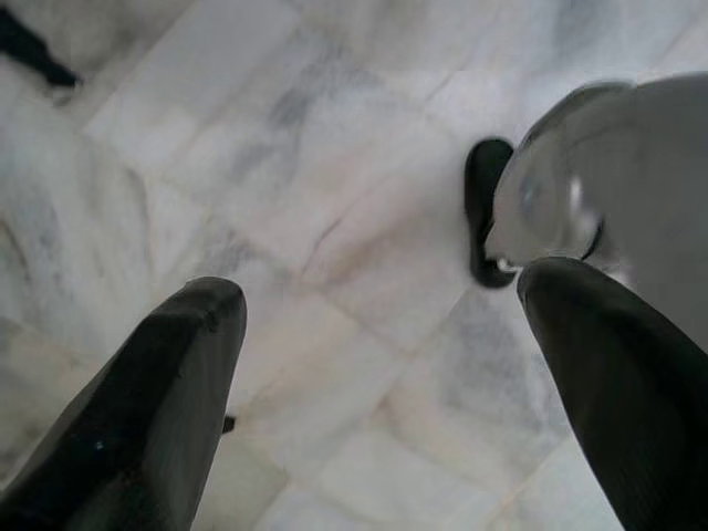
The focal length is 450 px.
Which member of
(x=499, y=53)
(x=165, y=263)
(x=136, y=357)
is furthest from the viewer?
(x=165, y=263)

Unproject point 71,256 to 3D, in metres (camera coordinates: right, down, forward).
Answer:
(-0.415, -0.010, 0.641)

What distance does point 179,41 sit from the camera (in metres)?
0.564

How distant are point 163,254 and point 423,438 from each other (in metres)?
0.451

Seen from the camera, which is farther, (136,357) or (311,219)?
(311,219)

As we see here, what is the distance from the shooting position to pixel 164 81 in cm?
57.5

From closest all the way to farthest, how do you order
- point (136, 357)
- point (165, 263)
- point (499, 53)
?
point (136, 357) < point (499, 53) < point (165, 263)

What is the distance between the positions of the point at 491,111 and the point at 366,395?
413 millimetres

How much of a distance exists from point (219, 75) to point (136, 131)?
0.136 metres

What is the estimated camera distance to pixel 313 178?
0.582 m

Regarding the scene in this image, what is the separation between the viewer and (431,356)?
0.618 meters

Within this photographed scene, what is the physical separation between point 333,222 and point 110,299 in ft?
1.146

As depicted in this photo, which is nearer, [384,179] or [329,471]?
[384,179]

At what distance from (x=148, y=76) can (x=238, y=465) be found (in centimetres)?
56.4

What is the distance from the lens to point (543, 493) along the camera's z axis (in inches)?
25.45

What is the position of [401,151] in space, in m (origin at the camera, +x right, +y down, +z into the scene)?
(0.053, -0.142, 0.567)

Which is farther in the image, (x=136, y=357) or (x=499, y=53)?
(x=499, y=53)

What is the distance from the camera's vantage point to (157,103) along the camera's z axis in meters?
0.582

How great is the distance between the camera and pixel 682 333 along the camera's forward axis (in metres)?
0.066

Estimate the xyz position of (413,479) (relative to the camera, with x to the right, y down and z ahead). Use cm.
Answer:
(7.9, 31.9, 65.7)

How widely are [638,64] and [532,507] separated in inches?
23.99

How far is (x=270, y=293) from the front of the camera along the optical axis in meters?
0.619

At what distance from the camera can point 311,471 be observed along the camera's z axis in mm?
668
